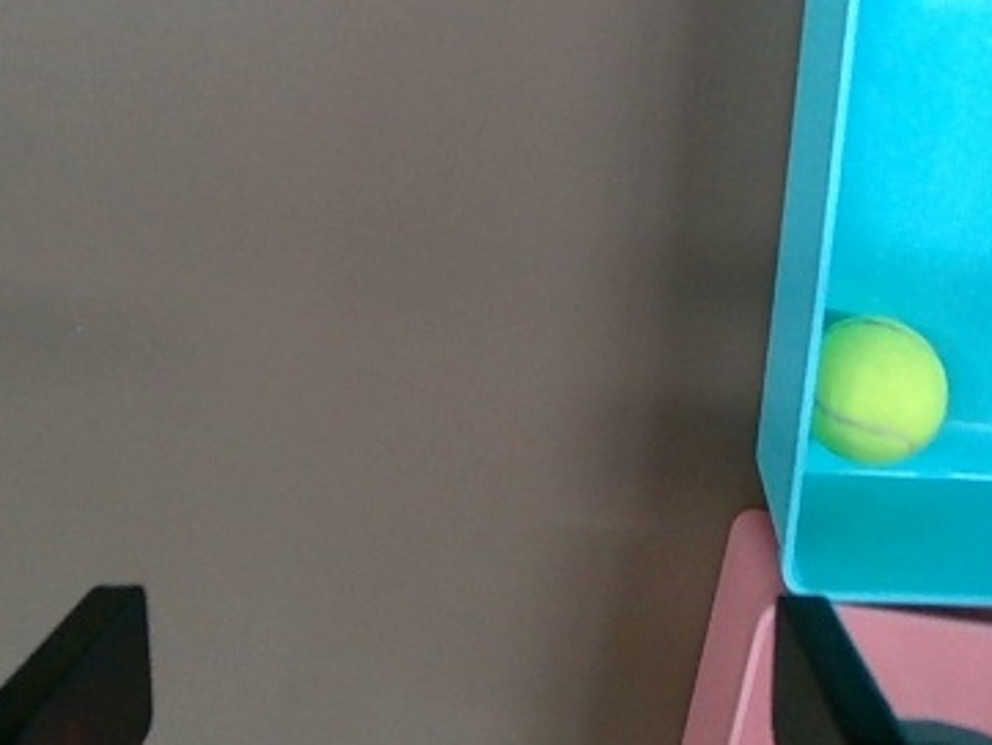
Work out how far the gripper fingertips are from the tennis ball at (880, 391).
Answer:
~315mm
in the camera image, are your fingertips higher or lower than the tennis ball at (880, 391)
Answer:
lower
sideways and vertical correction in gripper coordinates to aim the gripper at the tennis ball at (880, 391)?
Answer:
154mm to the right; 39mm down
